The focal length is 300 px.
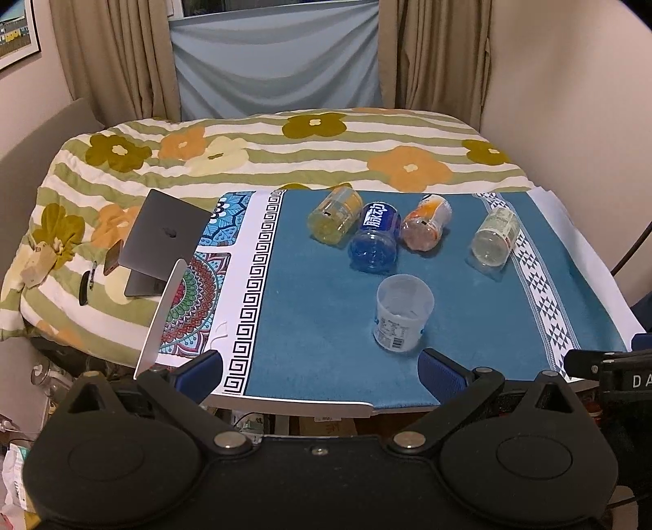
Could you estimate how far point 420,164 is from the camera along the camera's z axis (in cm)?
95.9

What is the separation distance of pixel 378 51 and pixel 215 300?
151.4 cm

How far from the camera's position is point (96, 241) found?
0.80 metres

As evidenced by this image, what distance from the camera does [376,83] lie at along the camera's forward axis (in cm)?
143.6

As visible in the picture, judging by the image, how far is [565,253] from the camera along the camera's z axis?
1.408 feet

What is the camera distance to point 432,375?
0.408ft

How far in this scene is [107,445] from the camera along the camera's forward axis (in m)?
0.05

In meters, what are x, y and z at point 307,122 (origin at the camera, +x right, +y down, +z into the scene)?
(-0.054, -0.673, 1.156)

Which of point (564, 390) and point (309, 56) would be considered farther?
point (309, 56)

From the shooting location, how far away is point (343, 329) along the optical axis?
0.38 m

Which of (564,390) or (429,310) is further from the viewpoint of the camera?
(429,310)

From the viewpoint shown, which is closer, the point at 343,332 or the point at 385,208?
the point at 343,332

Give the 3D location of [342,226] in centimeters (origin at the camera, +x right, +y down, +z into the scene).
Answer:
(3.1, -8.2, 44.0)

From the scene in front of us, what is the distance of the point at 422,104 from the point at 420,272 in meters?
1.43

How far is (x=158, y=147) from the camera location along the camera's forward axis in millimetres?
1151

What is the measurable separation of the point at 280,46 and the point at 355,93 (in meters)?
0.50

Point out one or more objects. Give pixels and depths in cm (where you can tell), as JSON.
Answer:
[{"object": "blue cloth", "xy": [326, 326], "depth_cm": 38.1}, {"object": "grey laptop", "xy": [163, 240], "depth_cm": 69.4}, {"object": "white translucent cup", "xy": [402, 313]}, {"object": "flowered bed cover", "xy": [285, 143], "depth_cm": 107.3}, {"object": "green label", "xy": [494, 237], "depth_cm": 39.0}]

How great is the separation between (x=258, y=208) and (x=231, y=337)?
0.27 metres
